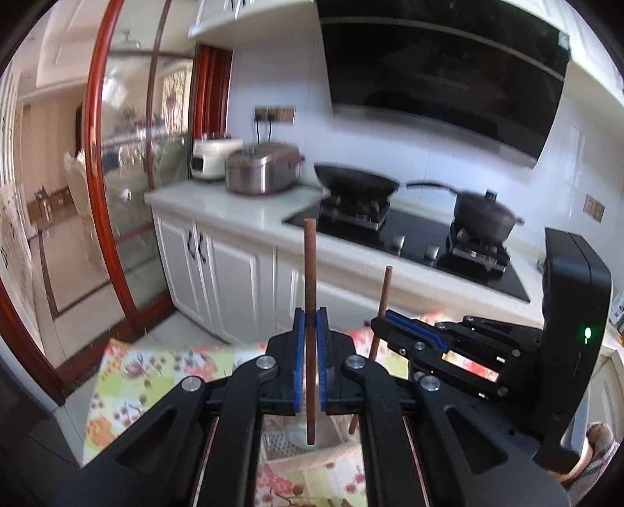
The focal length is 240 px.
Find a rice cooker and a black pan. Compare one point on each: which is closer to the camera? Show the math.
Rice cooker: at (211, 150), depth ≈ 100.7 cm
Black pan: at (343, 180), depth ≈ 70.0 cm
Depths: 70.0 < 100.7
Closer to the camera: black pan
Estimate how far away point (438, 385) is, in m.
0.063
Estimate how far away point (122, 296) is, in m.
1.038
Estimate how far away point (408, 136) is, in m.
0.892
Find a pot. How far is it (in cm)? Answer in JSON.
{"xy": [488, 220], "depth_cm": 56.7}
